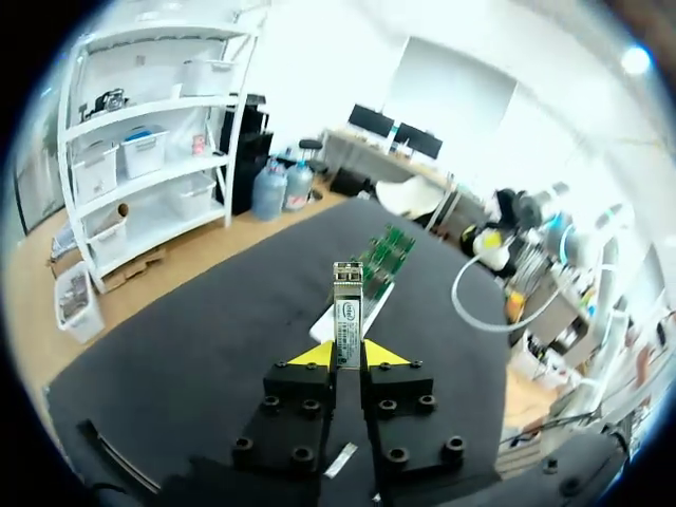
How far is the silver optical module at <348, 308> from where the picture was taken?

It's roughly 112 millimeters from the lens.

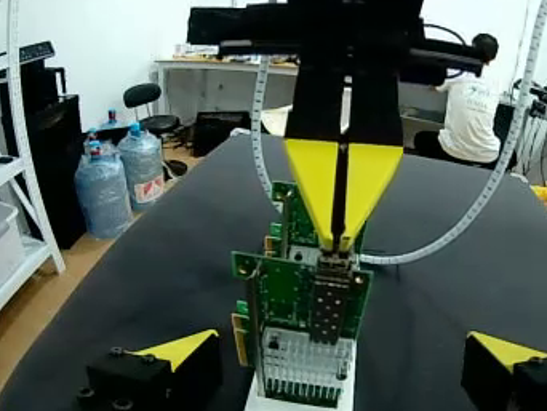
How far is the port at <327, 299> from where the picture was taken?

It's roughly 138 millimeters from the lens.

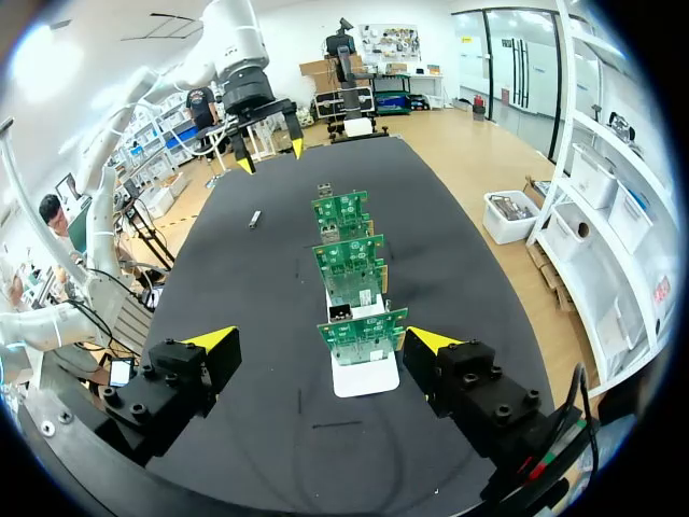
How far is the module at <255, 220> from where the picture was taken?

It's roughly 496 millimeters from the lens.

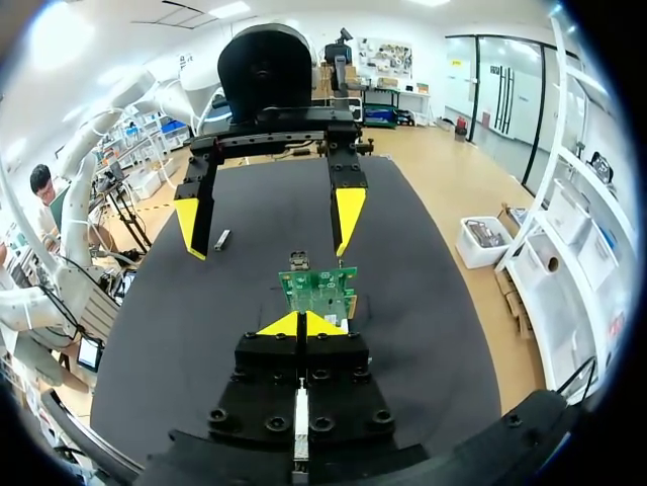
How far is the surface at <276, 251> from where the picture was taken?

It's roughly 391 millimeters from the lens.

